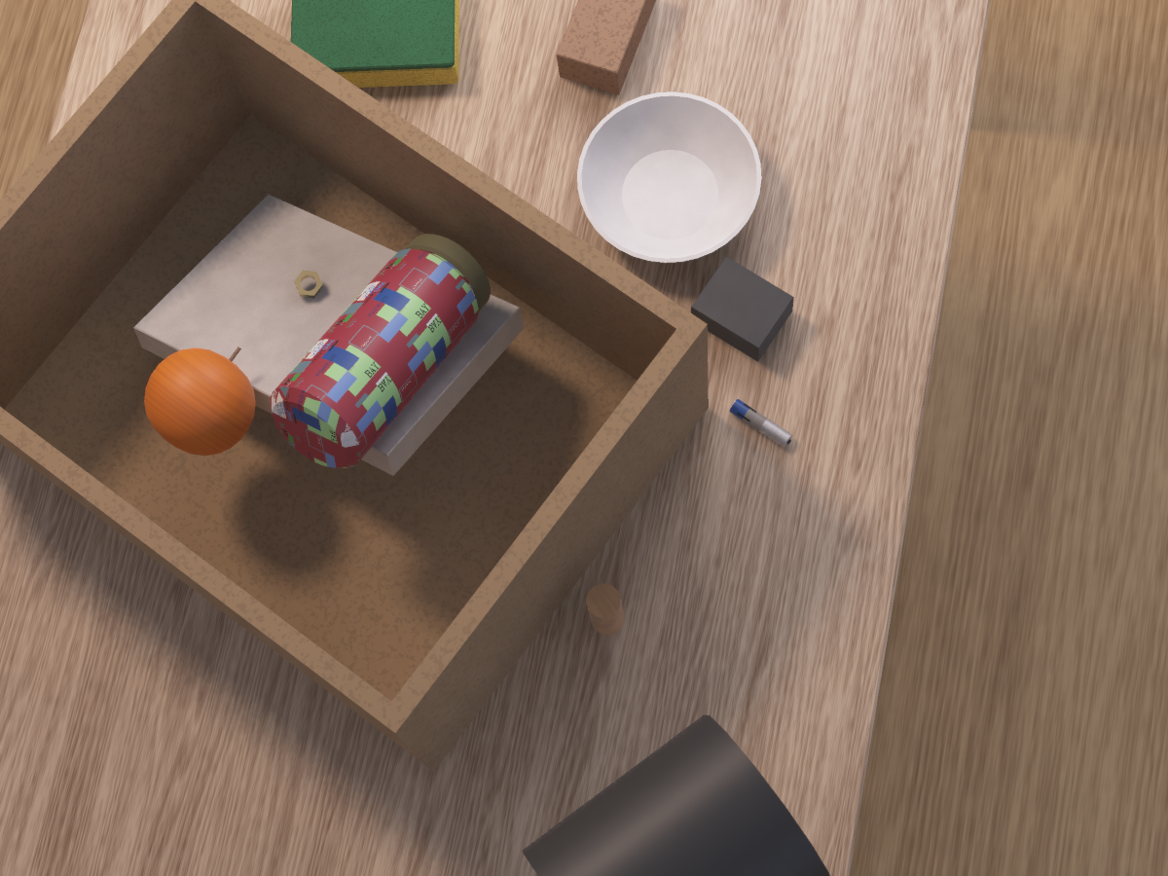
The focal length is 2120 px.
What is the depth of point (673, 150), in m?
1.466
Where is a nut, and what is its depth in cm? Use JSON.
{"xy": [306, 275], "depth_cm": 138.3}
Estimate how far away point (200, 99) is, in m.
1.418
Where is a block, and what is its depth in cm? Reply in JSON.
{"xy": [743, 309], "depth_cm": 140.4}
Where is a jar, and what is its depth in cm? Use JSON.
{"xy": [381, 351], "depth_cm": 126.6}
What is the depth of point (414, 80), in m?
1.486
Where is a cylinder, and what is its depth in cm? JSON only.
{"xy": [605, 608], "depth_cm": 132.5}
